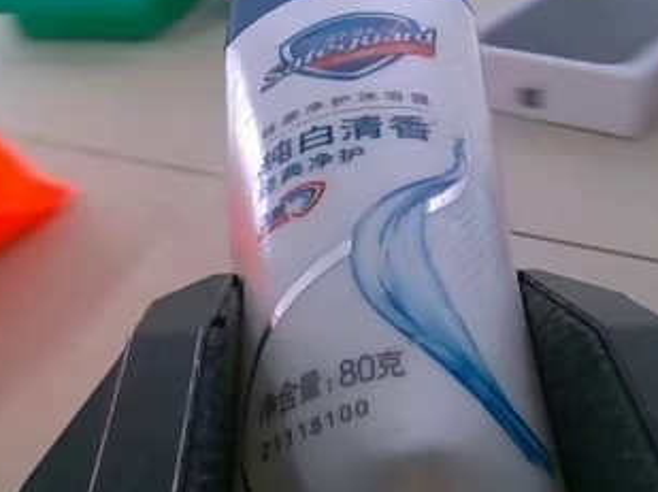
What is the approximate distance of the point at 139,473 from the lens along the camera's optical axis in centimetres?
6.1

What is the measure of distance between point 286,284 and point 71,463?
29mm

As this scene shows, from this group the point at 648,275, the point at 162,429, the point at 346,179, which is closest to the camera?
the point at 162,429

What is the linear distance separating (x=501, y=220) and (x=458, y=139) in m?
0.010

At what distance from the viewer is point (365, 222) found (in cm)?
8.5

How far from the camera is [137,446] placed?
6.3 cm

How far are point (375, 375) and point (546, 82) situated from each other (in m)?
0.302

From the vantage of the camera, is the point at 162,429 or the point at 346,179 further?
the point at 346,179

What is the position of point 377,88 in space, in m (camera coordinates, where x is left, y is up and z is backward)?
(-0.006, 0.018, -0.099)

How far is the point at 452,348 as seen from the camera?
75mm

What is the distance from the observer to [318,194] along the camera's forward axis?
9.0cm

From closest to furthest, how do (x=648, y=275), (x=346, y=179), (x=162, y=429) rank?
1. (x=162, y=429)
2. (x=346, y=179)
3. (x=648, y=275)

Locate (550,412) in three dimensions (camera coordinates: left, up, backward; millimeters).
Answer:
(-21, -16, -80)

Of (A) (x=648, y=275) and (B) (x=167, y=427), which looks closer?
(B) (x=167, y=427)

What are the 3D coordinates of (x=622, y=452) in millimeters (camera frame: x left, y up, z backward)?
(-23, -16, -65)

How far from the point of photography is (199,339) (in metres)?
0.074

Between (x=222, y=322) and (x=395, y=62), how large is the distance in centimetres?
4.1

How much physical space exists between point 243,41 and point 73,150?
0.291 m

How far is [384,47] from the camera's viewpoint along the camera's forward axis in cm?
10.4

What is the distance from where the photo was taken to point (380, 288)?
0.259ft

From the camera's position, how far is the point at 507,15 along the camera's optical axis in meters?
0.409

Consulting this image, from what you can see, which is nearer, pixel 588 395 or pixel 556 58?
pixel 588 395
